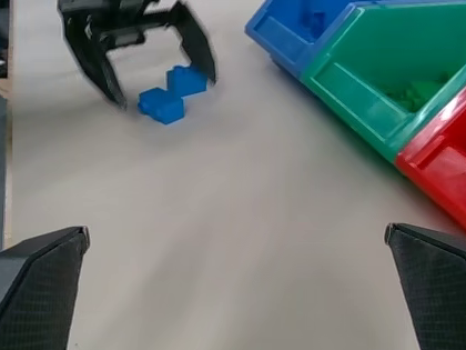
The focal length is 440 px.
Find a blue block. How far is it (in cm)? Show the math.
Position in the image: (164, 107)
Edges: (140, 94), (184, 116)
Size in pixels = √((184 − 140)² + (116 − 94)²) = 49 px
Real size ≈ 3.6 cm
Distance = focal length × real size / size in pixels = 440 × 3.6 / 49 = 32.3 cm
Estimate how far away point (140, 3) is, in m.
0.340
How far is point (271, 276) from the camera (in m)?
0.214
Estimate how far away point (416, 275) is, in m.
0.091
